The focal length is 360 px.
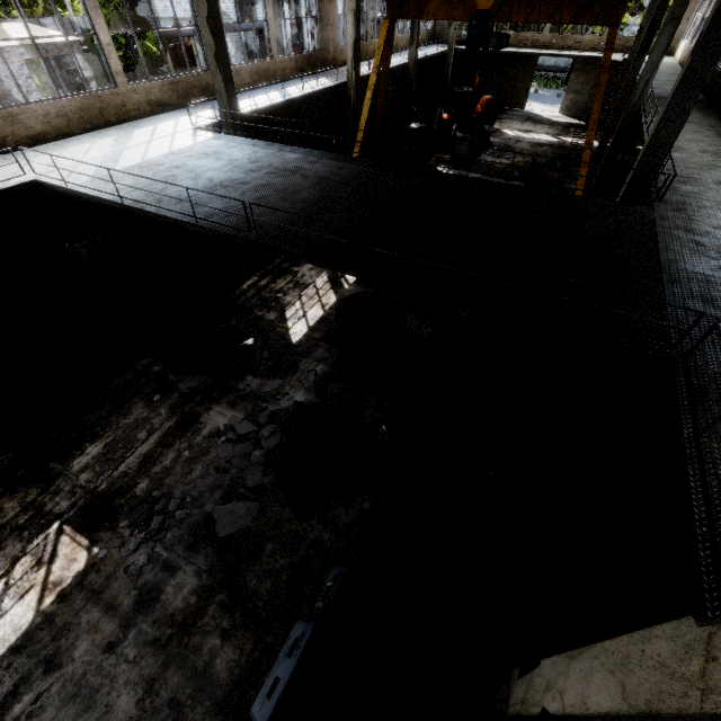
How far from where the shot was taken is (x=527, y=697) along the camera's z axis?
12.3 ft

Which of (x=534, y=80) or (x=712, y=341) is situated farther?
(x=534, y=80)

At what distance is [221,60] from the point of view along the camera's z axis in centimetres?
1116

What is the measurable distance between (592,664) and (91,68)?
150ft

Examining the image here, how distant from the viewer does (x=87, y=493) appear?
7359 millimetres

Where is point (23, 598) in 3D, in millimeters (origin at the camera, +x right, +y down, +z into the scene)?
(-5700, 4025, 6090)

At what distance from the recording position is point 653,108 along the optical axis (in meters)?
14.1

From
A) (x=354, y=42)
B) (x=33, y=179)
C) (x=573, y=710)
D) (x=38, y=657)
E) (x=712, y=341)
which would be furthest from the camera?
(x=354, y=42)

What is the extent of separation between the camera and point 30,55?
81.6 feet

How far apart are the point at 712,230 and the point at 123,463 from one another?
12.8 metres

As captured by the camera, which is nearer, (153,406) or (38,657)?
(38,657)

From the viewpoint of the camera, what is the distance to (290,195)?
26.0 ft

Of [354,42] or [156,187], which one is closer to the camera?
[156,187]

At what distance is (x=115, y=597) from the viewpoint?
611 centimetres

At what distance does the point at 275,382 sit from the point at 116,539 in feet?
14.9

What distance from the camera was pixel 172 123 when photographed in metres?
12.1

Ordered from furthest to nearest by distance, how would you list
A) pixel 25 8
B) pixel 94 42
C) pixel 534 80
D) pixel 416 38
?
pixel 25 8
pixel 534 80
pixel 94 42
pixel 416 38

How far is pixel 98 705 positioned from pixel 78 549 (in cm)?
252

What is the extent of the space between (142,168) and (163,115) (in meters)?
5.71

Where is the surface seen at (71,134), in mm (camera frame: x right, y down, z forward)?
(-8755, -6843, 10922)

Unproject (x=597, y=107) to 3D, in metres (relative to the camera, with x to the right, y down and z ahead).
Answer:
(9.33, -9.95, 14.18)

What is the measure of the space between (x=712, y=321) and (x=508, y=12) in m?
16.1

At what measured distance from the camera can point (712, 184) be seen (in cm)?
851
